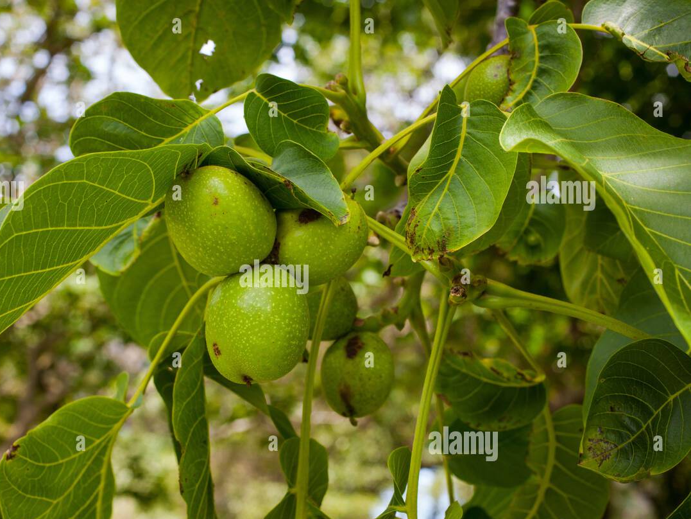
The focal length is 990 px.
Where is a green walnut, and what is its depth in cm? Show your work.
Pixel: (219, 221)
Opposite edges: (171, 185), (265, 255)
Span in pixels = sqrt((265 - 171)^2 + (255 - 185)^2) = 117 px
True span ≈ 4.7 cm
Depth = focal length * true span / span in pixels = 990 * 4.7 / 117 = 39.8 cm
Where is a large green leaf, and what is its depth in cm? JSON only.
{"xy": [24, 263], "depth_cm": 37.0}
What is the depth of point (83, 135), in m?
0.426
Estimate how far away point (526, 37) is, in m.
0.470
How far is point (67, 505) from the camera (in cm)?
49.1
